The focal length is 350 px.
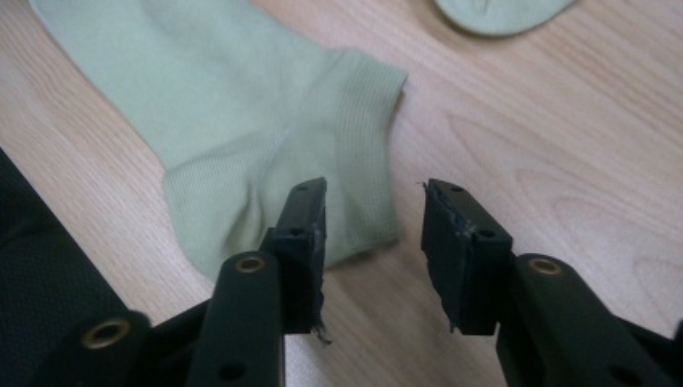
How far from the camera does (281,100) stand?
5.32 inches

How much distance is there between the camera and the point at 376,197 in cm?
12.0

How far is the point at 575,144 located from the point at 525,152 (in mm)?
18

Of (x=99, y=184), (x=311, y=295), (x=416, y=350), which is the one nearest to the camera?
(x=311, y=295)

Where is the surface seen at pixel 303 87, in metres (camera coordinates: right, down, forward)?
(-0.014, -0.041, 0.135)

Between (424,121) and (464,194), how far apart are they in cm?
4.7

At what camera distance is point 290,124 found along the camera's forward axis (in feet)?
0.432

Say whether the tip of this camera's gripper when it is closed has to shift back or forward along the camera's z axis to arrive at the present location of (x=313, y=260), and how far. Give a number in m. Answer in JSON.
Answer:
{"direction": "back", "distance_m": 0.037}

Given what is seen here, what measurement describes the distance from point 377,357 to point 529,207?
0.234 ft

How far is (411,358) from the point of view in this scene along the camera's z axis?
111 millimetres

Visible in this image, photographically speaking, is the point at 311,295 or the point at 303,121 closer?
the point at 311,295

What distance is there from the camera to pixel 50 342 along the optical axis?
0.136 meters

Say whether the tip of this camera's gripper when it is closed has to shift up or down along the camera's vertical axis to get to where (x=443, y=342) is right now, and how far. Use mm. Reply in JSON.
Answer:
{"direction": "down", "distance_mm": 39}

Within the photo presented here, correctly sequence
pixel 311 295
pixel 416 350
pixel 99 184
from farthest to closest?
pixel 99 184 > pixel 416 350 > pixel 311 295

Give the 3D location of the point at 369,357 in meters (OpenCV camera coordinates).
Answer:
(0.009, 0.052, 0.111)

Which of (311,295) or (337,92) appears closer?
(311,295)

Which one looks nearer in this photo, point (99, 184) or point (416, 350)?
point (416, 350)

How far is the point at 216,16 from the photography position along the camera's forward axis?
5.80 inches

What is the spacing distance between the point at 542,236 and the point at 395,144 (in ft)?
0.192

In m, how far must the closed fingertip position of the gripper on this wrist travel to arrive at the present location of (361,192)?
0.009

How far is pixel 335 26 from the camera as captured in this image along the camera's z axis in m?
0.143

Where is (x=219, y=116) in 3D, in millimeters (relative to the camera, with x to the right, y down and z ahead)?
(-46, -30, 134)

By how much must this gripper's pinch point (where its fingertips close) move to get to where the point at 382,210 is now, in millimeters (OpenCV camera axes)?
(5, -3, 7)

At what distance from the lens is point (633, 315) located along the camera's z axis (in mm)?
109

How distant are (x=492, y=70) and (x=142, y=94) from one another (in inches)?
5.40

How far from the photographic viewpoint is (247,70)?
0.458 feet

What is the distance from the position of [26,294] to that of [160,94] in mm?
102
